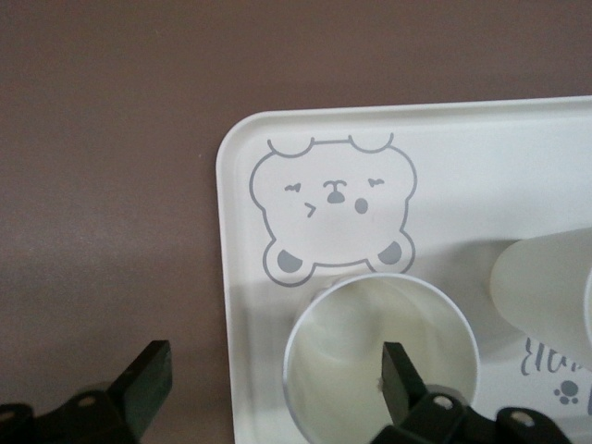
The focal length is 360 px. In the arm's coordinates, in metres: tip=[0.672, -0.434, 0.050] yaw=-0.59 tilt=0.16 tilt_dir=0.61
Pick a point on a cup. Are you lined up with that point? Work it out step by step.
Cup: pixel (334, 349)
Spot straight below the gripper: (276, 361)
Error right in the picture ≈ 0.034 m
Error up in the picture ≈ -0.010 m, after correcting for the viewing angle (in raw pixels, the point is above the landing spot)
Picture right, in the arm's axes = (cos(yaw), sin(yaw)) = (cos(-0.59), sin(-0.59)) = (0.831, -0.556)
Picture up, in the arm's axes = (-sin(yaw), cos(yaw)) = (0.556, 0.831)
Move = error right × picture right + error up × picture up = 0.034 × (0.831, -0.556) + (-0.010) × (0.556, 0.831) = (0.023, -0.027) m
Goal = tip + move = (0.672, -0.434) + (0.023, -0.027) = (0.695, -0.461) m
Length of the move = √(0.023² + (-0.027)²) = 0.035 m
Lined up (within 0.02 m)? 0.035 ≥ 0.02, so no
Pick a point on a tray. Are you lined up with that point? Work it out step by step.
Tray: pixel (435, 187)
Spot straight below the gripper: (276, 361)
Error right in the picture ≈ 0.100 m
Error up in the picture ≈ 0.088 m
Picture right, in the arm's axes = (cos(yaw), sin(yaw)) = (cos(-0.59), sin(-0.59)) = (0.831, -0.556)
Picture up, in the arm's axes = (-sin(yaw), cos(yaw)) = (0.556, 0.831)
Move = error right × picture right + error up × picture up = 0.100 × (0.831, -0.556) + 0.088 × (0.556, 0.831) = (0.132, 0.018) m
Goal = tip + move = (0.672, -0.434) + (0.132, 0.018) = (0.804, -0.416) m
Length of the move = √(0.132² + 0.018²) = 0.133 m
Lined up (within 0.02 m)? 0.133 ≥ 0.02, so no
